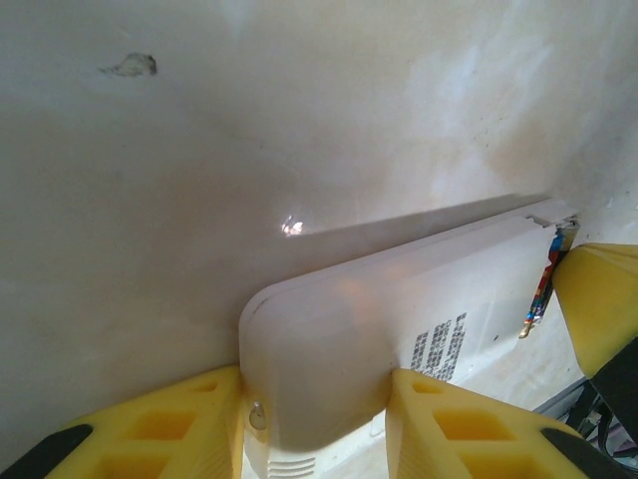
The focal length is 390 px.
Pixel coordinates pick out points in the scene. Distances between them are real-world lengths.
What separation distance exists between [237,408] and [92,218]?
4.8 cm

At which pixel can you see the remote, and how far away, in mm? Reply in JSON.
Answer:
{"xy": [378, 313], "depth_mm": 81}

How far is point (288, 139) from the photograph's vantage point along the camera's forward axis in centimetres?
7.2

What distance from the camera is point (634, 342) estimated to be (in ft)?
0.354

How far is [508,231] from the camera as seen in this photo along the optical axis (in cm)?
10.9

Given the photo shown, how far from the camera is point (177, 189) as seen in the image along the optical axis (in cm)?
6.5

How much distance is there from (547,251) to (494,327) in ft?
0.092

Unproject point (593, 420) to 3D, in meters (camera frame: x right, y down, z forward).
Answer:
(0.237, 0.150, 0.327)

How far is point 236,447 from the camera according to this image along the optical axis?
3.24 inches

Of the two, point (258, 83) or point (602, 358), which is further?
point (602, 358)

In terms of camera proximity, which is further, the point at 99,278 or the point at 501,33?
the point at 501,33

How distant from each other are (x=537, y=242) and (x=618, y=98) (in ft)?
0.232

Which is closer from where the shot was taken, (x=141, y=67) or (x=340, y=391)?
(x=141, y=67)

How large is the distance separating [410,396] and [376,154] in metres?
0.050

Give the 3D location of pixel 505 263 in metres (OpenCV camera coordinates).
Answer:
(0.052, 0.006, 0.104)

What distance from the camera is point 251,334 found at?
2.97 inches

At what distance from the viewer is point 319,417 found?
0.082 metres

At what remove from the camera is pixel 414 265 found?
0.089 meters
